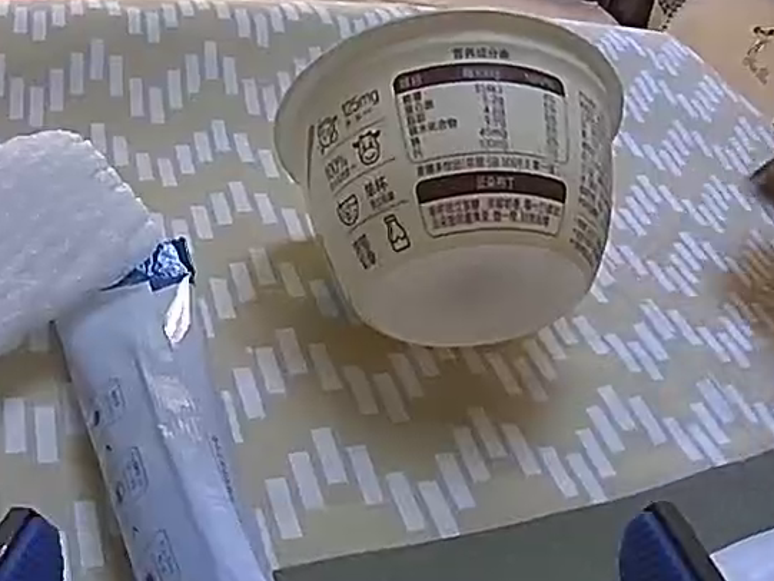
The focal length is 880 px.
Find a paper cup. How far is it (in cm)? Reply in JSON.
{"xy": [445, 148], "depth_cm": 18.5}
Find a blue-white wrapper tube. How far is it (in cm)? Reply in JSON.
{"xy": [135, 342], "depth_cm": 18.4}
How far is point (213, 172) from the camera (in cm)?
27.7
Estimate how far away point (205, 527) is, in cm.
13.8
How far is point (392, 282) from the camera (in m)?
0.197
